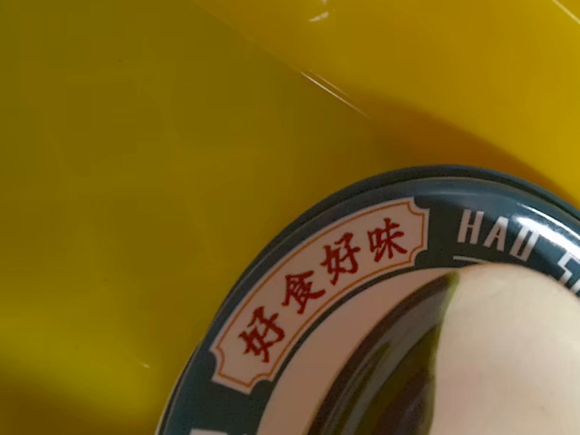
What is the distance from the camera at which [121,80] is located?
0.201 meters

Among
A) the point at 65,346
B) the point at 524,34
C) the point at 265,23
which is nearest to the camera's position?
the point at 524,34

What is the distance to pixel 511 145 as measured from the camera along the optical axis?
175 millimetres

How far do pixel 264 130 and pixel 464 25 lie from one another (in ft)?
0.281

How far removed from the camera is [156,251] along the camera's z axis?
187 mm

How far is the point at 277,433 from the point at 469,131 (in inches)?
4.79

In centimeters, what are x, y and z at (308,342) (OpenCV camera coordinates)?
(0.6, 3.3, 13.7)

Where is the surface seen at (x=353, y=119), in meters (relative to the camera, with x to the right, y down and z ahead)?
(0.028, -0.037, 0.210)

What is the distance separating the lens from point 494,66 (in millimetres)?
152

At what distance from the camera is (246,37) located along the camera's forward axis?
0.209 m

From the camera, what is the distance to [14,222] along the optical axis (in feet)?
0.601

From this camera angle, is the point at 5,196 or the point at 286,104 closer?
the point at 5,196

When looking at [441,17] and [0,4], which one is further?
[0,4]

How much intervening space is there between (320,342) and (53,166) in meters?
0.108

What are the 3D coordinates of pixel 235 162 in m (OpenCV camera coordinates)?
(-0.017, -0.018, 0.199)

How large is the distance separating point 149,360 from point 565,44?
160mm

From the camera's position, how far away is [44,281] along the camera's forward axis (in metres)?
0.179

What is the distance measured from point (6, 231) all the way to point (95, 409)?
59mm

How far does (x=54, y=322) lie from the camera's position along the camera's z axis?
0.579ft

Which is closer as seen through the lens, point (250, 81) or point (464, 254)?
point (464, 254)

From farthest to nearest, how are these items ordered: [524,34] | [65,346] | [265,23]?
[265,23], [65,346], [524,34]

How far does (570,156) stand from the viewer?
0.163m

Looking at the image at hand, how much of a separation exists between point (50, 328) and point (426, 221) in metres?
0.122
